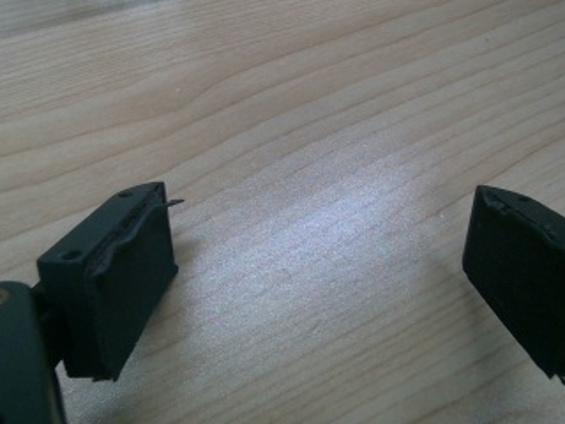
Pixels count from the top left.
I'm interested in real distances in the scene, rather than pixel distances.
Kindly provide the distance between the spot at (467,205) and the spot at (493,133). 0.03 meters or so.
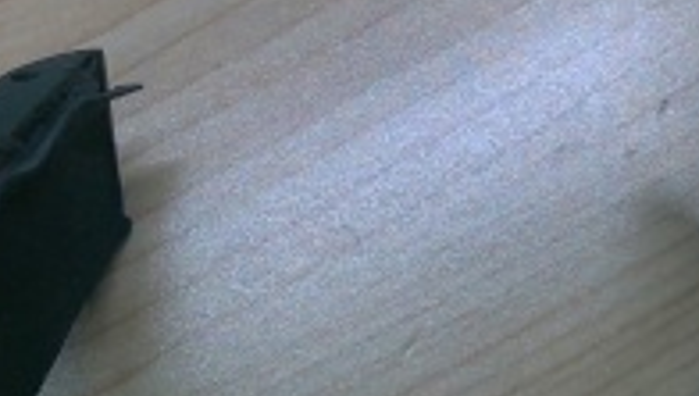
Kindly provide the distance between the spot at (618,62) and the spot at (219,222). 0.06 meters or so.
